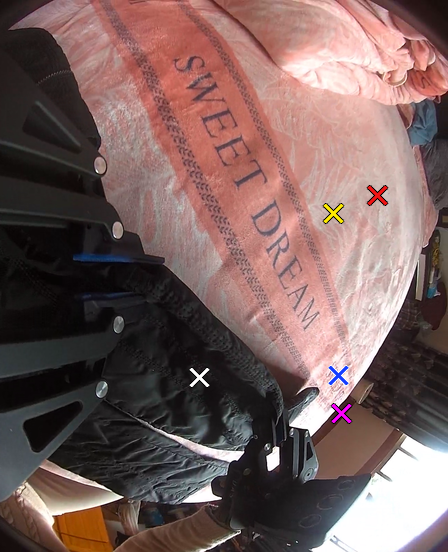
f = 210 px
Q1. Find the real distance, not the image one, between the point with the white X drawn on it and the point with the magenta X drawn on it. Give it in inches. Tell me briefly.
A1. Roughly 91.1 inches in a straight line.

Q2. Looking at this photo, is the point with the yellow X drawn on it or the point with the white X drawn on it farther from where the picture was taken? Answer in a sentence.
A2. The point with the yellow X drawn on it is further away.

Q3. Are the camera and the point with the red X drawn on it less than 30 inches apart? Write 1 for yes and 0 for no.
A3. 1

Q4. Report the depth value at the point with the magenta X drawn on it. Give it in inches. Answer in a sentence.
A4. The point with the magenta X drawn on it sits about 61.2 inches away.

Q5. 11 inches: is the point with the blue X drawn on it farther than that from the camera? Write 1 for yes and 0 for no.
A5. 1

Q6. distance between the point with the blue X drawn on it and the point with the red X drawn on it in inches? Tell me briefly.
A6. I'd say 17.7 inches.

